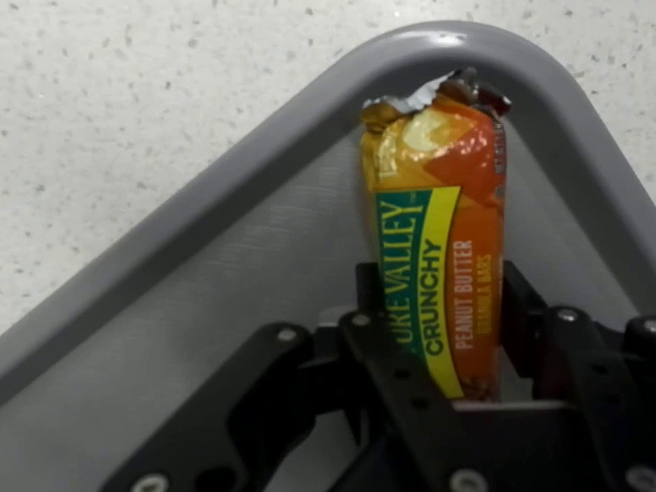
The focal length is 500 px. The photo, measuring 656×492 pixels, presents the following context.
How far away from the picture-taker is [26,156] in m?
0.18

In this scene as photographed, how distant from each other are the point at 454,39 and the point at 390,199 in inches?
2.24

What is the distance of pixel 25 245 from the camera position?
192 millimetres

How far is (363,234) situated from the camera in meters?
0.19

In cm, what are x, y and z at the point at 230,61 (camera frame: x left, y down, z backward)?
(3.4, -6.4, -17.4)

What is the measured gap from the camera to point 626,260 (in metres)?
0.18

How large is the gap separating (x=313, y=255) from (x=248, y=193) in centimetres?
3.4

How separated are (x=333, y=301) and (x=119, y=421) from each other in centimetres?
10.0

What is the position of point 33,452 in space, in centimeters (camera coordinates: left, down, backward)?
(12.0, 8.4, -20.9)

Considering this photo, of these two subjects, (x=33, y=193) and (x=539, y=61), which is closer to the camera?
(x=539, y=61)

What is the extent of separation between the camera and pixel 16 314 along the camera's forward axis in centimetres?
19.8

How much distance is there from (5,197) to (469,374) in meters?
0.18

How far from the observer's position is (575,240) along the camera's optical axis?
184 mm

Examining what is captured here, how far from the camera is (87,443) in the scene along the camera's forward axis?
0.21 m

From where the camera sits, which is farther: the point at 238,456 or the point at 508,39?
the point at 508,39

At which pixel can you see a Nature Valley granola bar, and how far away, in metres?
(440, 226), 0.141 metres

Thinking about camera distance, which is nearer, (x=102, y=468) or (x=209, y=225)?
(x=209, y=225)

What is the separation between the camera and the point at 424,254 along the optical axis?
144 mm
